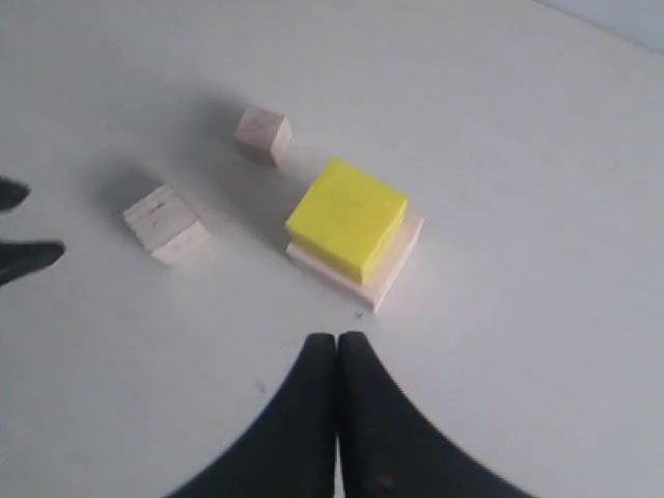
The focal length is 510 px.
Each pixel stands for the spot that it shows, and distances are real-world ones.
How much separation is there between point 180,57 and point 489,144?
0.34 metres

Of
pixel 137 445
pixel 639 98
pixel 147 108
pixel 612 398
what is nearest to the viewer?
pixel 612 398

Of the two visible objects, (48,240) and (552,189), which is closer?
(552,189)

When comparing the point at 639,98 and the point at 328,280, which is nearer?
the point at 328,280

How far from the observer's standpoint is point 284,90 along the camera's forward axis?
53.0 centimetres

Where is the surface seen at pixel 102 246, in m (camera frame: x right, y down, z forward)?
(-0.221, 0.016, 0.501)

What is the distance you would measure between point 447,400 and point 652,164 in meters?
0.28

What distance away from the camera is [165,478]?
1.432 ft

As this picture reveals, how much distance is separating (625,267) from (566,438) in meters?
0.15

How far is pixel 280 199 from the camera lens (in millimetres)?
496

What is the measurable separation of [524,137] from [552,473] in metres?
0.29

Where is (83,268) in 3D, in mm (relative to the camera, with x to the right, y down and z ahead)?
(-237, 37, 497)

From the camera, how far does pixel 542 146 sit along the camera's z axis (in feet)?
1.59

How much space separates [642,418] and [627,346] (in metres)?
0.06

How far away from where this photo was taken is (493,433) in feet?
1.37

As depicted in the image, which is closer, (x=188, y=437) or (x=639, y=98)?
(x=188, y=437)

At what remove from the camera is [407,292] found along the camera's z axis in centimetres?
45.8

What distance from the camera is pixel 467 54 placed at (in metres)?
0.52

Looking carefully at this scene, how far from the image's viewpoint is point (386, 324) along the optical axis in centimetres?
45.2

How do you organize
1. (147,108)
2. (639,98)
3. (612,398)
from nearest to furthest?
1. (612,398)
2. (639,98)
3. (147,108)

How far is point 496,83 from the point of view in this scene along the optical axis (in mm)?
510

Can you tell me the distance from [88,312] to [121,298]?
1.31 inches

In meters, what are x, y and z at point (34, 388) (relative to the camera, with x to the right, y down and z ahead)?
(-0.268, 0.145, 0.470)
